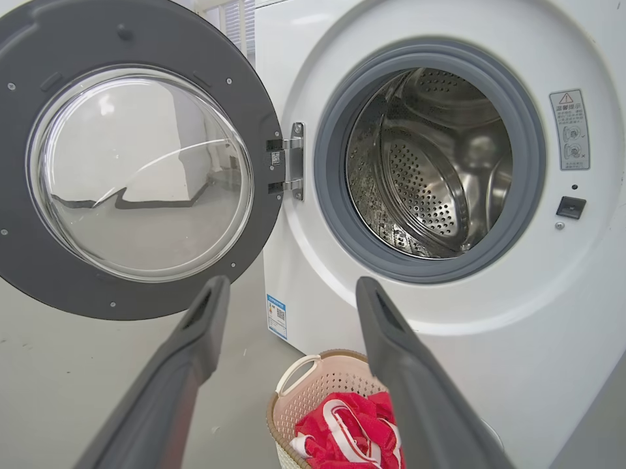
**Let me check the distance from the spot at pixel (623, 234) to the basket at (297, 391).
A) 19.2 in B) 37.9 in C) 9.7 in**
A) 19.2 in

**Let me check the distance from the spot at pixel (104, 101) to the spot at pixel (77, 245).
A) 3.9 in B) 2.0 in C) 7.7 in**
C) 7.7 in

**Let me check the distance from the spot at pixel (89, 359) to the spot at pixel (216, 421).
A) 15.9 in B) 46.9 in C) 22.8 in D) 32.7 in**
A) 15.9 in

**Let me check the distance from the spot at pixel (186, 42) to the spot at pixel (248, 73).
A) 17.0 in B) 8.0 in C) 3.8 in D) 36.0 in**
C) 3.8 in

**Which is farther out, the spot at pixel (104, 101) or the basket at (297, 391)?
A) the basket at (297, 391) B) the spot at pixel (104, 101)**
A) the basket at (297, 391)

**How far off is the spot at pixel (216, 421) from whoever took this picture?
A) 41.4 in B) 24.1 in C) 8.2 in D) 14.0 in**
B) 24.1 in

